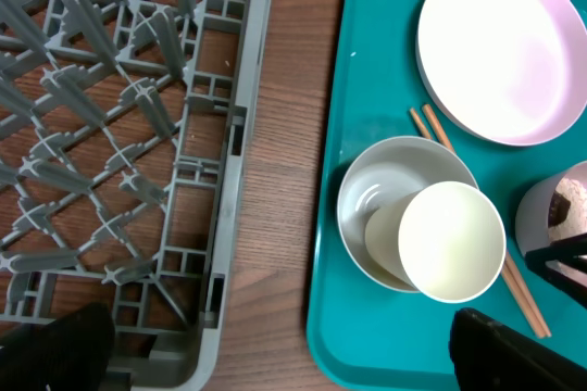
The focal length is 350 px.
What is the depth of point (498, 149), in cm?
34.1
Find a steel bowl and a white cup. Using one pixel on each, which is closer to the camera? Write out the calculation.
Steel bowl: pixel (363, 206), depth ≈ 30.8 cm
White cup: pixel (451, 241), depth ≈ 23.2 cm
Depths: 23.2 < 30.8
Closer to the camera: white cup
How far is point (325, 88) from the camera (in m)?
0.322
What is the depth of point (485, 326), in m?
0.081
